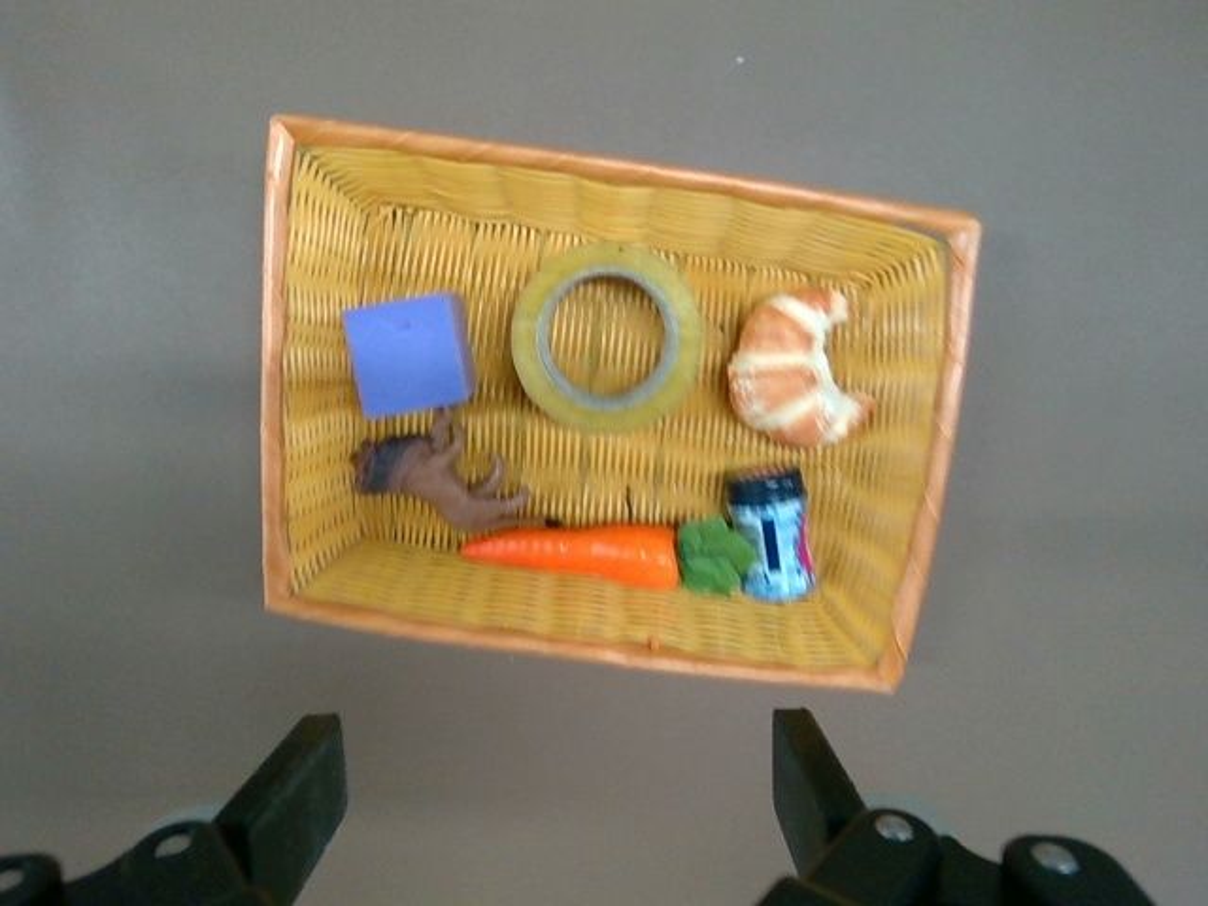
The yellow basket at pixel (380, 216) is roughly 39.2 cm across.
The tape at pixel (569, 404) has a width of 10.9 cm.
